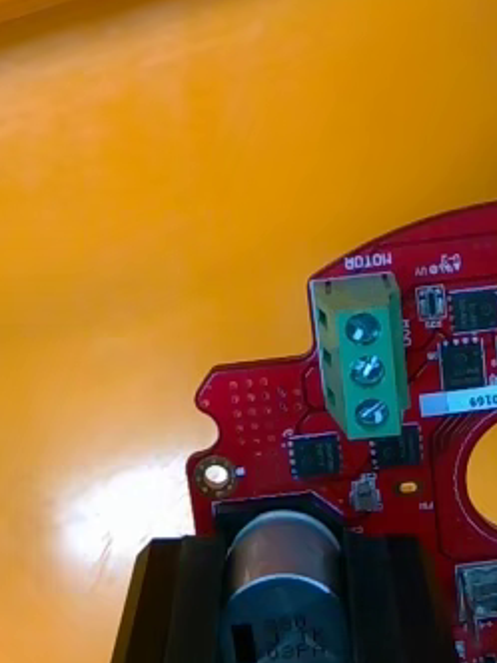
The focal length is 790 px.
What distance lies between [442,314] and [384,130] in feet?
0.271

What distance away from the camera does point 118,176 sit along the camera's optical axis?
0.603 feet

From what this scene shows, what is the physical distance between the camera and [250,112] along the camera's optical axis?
175mm

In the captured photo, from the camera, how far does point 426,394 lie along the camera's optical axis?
0.362ft

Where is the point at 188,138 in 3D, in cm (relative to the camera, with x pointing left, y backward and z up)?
(1.4, -17.9, 4.5)

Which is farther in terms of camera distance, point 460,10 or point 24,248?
point 24,248

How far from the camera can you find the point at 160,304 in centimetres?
20.0

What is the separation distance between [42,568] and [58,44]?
15.1 centimetres

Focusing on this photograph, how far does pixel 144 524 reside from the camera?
0.770 feet

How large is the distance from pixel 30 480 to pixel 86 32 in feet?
0.405

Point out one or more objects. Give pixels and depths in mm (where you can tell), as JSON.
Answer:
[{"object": "silver cylinder", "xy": [284, 610]}, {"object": "red circuit board", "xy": [490, 350], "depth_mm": 108}]

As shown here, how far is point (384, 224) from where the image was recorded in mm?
189

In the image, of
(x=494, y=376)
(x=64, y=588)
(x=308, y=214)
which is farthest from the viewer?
(x=64, y=588)

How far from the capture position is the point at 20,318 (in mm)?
203

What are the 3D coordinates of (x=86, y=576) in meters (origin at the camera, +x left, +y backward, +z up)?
(0.046, -0.244, -0.069)

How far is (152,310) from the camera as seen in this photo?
7.92 inches

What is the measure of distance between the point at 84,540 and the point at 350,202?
0.409ft

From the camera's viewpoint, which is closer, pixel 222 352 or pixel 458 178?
pixel 458 178
